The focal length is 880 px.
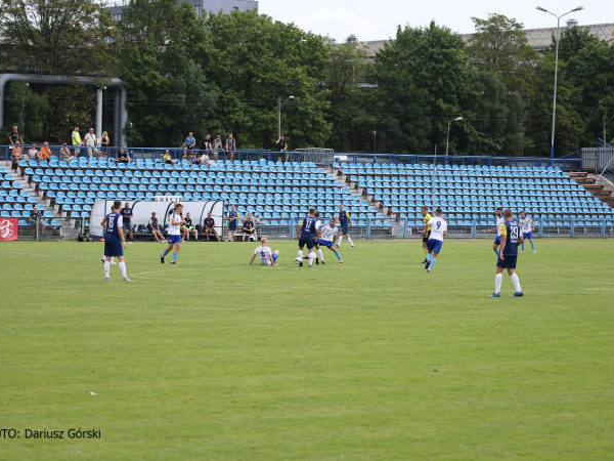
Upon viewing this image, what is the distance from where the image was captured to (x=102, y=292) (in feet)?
60.0

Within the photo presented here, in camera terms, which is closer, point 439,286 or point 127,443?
point 127,443

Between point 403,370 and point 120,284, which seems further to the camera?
point 120,284

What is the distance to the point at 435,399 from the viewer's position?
9.09 metres

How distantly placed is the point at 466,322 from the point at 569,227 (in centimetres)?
4101

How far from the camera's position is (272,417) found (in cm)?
831

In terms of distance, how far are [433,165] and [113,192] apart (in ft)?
76.0

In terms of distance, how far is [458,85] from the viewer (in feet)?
251

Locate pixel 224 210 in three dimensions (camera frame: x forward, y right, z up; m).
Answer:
(46.36, -4.36, 1.06)

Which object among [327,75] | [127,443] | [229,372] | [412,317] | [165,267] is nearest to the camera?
[127,443]

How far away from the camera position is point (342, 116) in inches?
3063

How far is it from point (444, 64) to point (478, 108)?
576cm

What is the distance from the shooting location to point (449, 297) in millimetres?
18222

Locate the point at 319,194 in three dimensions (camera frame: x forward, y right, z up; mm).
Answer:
(52824, 770, 2189)

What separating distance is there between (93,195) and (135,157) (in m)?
9.38

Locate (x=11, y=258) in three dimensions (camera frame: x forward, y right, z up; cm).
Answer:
(2762, -934, -89)

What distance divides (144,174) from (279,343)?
3797cm

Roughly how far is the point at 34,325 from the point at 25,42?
50.3 metres

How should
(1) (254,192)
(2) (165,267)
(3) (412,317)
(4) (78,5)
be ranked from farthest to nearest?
(4) (78,5) → (1) (254,192) → (2) (165,267) → (3) (412,317)

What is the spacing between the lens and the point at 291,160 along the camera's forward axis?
189 feet

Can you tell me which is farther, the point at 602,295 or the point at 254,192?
the point at 254,192

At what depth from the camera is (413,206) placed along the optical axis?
5455 centimetres

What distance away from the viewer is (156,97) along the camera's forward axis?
66065mm
